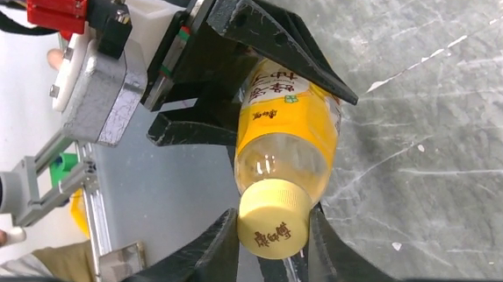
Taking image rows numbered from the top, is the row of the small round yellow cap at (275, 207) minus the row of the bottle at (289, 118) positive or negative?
positive
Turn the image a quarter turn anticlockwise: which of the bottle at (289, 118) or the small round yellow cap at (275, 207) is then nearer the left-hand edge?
the bottle
